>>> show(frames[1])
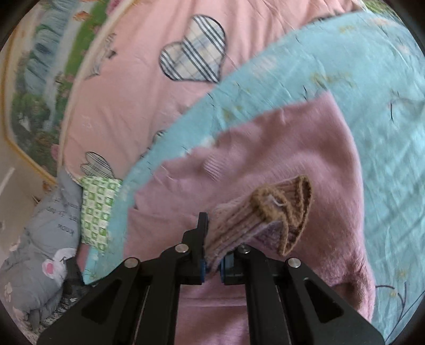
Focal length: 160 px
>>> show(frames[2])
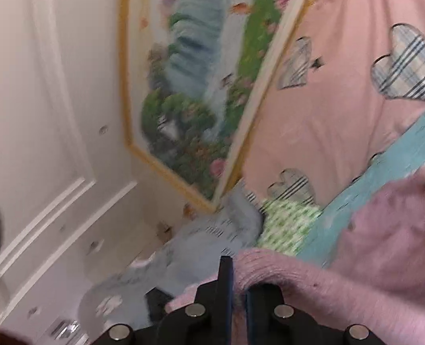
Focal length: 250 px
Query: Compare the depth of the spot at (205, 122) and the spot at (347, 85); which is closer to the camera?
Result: the spot at (347, 85)
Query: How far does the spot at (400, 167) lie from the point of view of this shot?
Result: 43.6 cm
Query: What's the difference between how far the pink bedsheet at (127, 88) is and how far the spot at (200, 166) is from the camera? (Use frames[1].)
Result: 7.7 cm
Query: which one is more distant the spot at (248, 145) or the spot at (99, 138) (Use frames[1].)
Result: the spot at (99, 138)
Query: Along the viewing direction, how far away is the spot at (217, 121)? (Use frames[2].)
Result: 124.0 cm
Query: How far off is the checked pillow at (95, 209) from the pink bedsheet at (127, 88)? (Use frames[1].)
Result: 52.0 cm
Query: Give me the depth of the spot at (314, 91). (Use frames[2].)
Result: 59.5 cm
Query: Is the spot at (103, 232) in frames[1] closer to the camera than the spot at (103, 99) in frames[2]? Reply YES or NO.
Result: YES
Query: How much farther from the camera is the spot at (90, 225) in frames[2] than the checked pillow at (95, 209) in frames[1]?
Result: 174.6 cm
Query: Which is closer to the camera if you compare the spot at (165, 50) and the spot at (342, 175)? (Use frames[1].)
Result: the spot at (342, 175)
